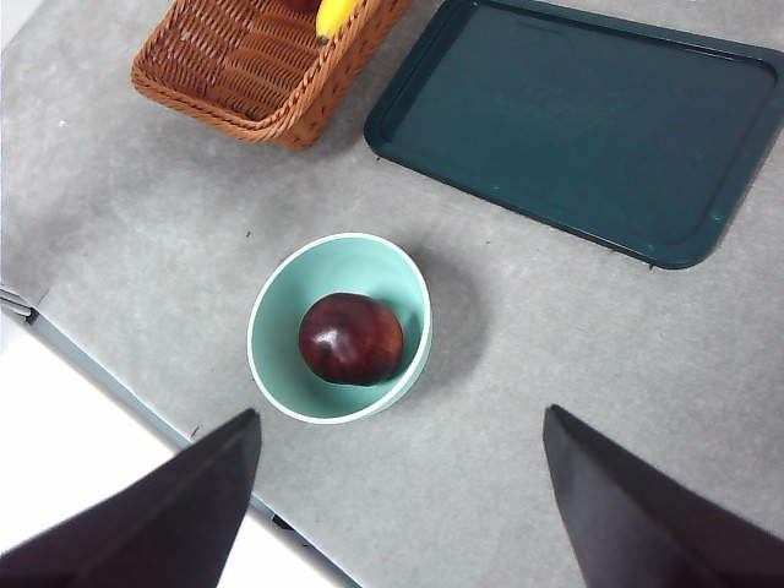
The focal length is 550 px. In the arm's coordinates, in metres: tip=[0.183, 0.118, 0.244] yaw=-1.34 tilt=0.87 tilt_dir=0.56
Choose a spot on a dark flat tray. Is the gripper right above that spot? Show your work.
Dark flat tray: pixel (576, 124)
Going straight down, the gripper lands at: (540, 504)
Offset right in the image ≈ 0.051 m
Offset up in the image ≈ 0.247 m
Image right, in the arm's axes = (cos(yaw), sin(yaw)) = (cos(-1.34), sin(-1.34)) = (0.229, -0.973)
Image up, in the arm's axes = (-sin(yaw), cos(yaw)) = (0.973, 0.229)
Move = offset right · image right + offset up · image up = 0.051 · (0.229, -0.973) + 0.247 · (0.973, 0.229) = (0.252, 0.007) m
New position = tip + move = (0.183, 0.118) + (0.252, 0.007) = (0.435, 0.125) m
Length of the move = √(0.252² + 0.007²) = 0.252 m
Lined up (within 0.02 m)? 0.252 ≥ 0.02, so no
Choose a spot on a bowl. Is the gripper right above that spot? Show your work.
Bowl: pixel (277, 331)
Going straight down, the gripper lands at: (540, 504)
Offset right in the image ≈ -0.150 m
Offset up in the image ≈ 0.103 m
Image right, in the arm's axes = (cos(yaw), sin(yaw)) = (cos(-1.34), sin(-1.34)) = (0.229, -0.973)
Image up, in the arm's axes = (-sin(yaw), cos(yaw)) = (0.973, 0.229)
Move = offset right · image right + offset up · image up = -0.150 · (0.229, -0.973) + 0.103 · (0.973, 0.229) = (0.066, 0.170) m
New position = tip + move = (0.183, 0.118) + (0.066, 0.170) = (0.249, 0.288) m
Length of the move = √(0.066² + 0.170²) = 0.182 m
Lined up (within 0.02 m)? 0.182 ≥ 0.02, so no
